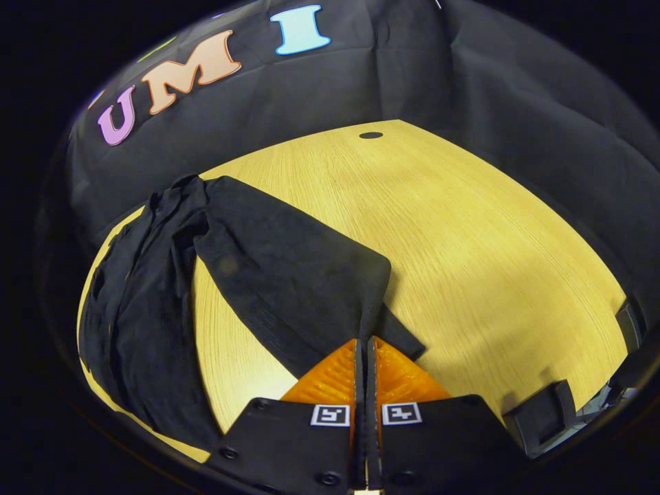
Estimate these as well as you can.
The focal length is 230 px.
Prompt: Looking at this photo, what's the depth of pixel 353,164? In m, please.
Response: It's roughly 0.371 m from the lens.

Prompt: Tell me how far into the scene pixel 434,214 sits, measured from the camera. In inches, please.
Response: Around 9.6 in.

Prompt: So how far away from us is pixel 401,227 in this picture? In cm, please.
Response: It's roughly 24.0 cm from the lens.

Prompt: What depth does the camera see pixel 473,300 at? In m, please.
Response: 0.163 m or so.

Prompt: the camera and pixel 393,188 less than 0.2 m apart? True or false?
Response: False

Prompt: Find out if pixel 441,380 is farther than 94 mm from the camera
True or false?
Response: True

